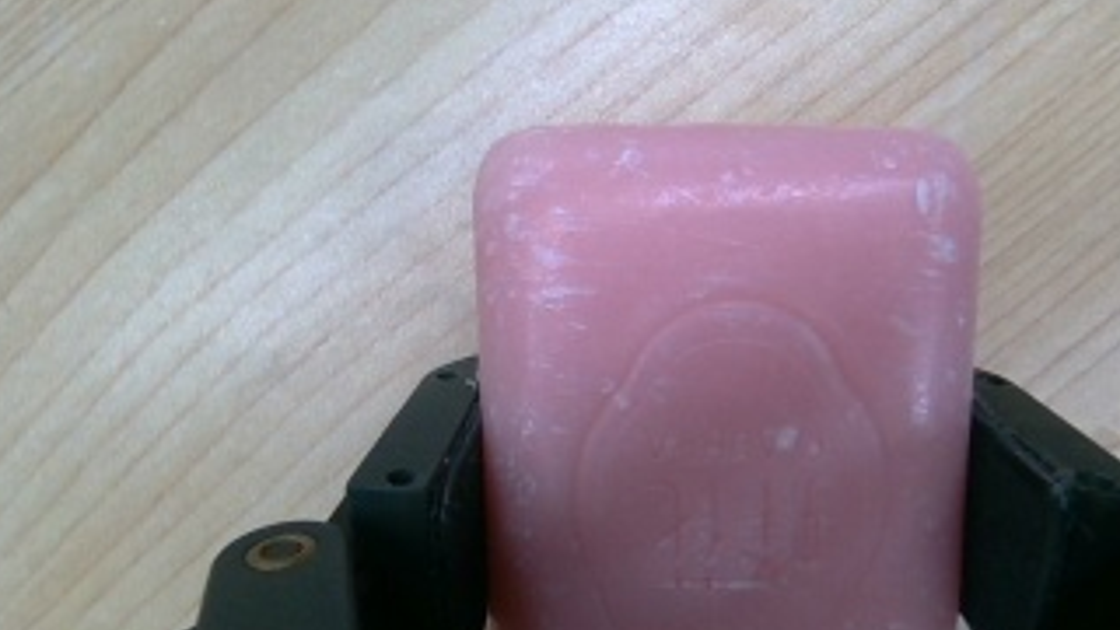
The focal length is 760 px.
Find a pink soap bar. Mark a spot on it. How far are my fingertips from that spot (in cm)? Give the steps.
Where the fingertips would meet: pixel (701, 416), depth ≈ 11.2 cm
Pink soap bar: pixel (729, 271), depth ≈ 6.7 cm
Forward = object depth - fingertip depth = 6.7 - 11.2 = -4.5 cm
Right of the fingertips ≈ -0.1 cm
Down from the fingertips ≈ -1.4 cm
Straight-line distance = sqrt(forward^2 + right^2 + down^2) = sqrt((-4.5)^2 + (-0.1)^2 + (-1.4)^2) = 4.7 cm
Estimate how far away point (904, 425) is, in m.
0.070
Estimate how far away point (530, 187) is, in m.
0.067
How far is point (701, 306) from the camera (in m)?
0.067
